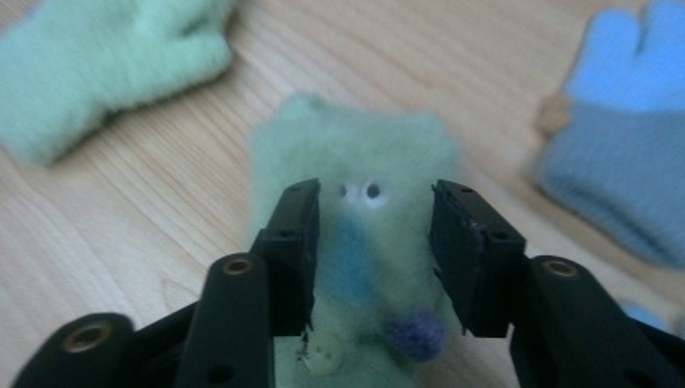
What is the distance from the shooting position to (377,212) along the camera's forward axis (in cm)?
10.8

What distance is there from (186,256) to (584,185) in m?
0.141

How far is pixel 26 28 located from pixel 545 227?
21.5cm

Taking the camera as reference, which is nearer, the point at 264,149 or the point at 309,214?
the point at 309,214

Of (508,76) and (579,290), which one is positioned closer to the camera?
(579,290)

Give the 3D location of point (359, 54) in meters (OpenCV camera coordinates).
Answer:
(0.008, -0.062, 0.156)

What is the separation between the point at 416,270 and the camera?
3.79 inches

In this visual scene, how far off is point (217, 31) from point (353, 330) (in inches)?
4.99

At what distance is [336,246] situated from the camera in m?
0.095

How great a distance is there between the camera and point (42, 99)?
126 mm

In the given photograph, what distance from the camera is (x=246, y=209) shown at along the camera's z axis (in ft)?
0.430

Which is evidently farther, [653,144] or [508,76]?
[508,76]

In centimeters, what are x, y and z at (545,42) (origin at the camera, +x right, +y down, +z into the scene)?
(9.3, -6.9, 16.0)

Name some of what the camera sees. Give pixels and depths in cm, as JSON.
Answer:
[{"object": "mitten", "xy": [367, 235], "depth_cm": 10.7}, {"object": "small purple pompom", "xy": [416, 335], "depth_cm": 10.2}]

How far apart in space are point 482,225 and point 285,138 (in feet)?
0.217

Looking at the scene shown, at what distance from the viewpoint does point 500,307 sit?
7.3 centimetres

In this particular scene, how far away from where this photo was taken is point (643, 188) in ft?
0.390

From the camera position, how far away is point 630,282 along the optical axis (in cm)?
12.3
